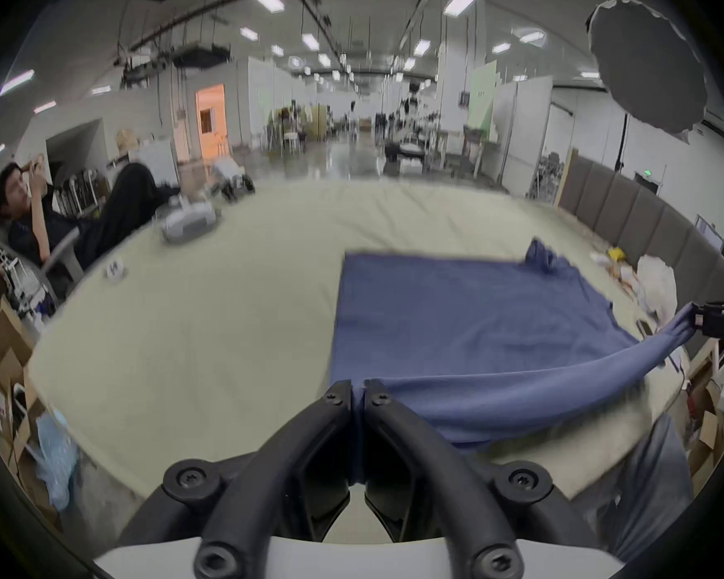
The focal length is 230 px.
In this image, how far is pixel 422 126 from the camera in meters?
3.41

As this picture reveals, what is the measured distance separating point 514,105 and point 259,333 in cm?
399.1

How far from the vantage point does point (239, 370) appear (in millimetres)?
270

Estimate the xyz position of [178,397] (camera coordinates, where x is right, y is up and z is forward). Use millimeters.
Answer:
(-238, -144, 222)

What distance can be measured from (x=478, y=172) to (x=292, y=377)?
181.30 inches

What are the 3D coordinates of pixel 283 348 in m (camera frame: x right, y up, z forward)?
(-0.108, -0.082, 0.305)

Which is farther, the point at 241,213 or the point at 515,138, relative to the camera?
the point at 515,138

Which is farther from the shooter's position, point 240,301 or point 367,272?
point 367,272

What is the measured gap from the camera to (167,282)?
397 mm

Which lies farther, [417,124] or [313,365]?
[417,124]

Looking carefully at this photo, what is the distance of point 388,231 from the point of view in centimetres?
58.8

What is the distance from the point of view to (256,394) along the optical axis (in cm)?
24.8

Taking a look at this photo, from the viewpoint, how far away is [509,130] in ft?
8.05

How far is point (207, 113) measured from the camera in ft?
14.64

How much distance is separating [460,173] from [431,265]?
3.95m

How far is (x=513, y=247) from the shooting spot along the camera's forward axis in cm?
57.6

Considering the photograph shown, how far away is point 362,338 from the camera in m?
0.33

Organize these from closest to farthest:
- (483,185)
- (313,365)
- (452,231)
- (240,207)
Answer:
(313,365) → (452,231) → (240,207) → (483,185)

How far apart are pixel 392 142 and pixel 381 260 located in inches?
155.46

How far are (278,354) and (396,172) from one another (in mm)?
3557

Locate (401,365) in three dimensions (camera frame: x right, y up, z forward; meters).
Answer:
(0.051, -0.100, 0.295)

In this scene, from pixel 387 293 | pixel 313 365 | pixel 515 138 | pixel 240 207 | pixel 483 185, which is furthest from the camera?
pixel 483 185

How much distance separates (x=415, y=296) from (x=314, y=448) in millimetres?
358
